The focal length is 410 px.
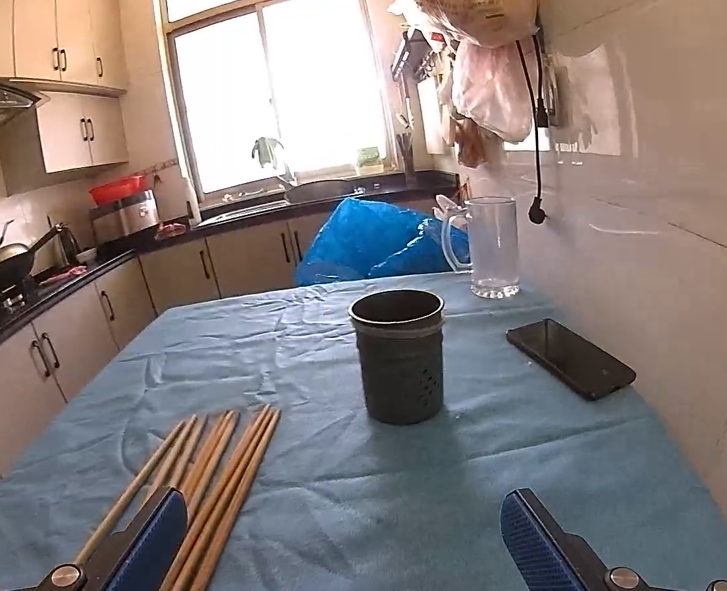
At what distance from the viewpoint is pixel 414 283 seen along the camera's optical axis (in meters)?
0.71

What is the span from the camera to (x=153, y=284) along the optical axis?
1722 mm

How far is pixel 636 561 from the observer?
0.17 metres

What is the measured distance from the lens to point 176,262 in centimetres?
169.1

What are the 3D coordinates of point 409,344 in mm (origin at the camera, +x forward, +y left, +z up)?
(319, -36, -38)

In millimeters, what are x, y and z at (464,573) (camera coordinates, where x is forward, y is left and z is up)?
(193, -63, -160)

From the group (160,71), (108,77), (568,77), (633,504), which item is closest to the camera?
(633,504)

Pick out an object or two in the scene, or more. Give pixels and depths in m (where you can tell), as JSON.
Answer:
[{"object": "dark empty holder cup", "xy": [399, 357], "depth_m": 0.323}, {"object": "clear glass mug", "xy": [490, 246]}, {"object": "black phone", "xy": [570, 359], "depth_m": 0.400}, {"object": "blue plastic bag", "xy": [371, 240], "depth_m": 1.010}]

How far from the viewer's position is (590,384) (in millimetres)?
351

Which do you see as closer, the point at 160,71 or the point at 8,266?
the point at 8,266

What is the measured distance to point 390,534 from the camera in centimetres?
23.1

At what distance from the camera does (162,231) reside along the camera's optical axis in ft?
6.23

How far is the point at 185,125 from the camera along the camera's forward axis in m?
2.09

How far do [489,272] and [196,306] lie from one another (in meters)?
0.55

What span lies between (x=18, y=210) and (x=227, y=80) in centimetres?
131.9

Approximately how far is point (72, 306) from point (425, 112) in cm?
169.5

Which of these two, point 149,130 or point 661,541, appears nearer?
point 661,541

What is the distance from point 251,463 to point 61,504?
0.20 metres
